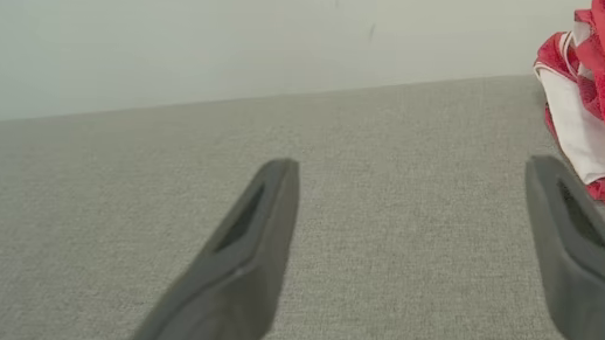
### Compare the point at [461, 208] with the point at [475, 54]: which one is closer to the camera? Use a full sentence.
Of the point at [461, 208] and the point at [475, 54], the camera is closer to the point at [461, 208].

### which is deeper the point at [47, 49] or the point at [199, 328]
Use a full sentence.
When the point at [47, 49] and the point at [199, 328] are compared by camera distance, the farther is the point at [47, 49].

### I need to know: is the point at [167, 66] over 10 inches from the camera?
yes

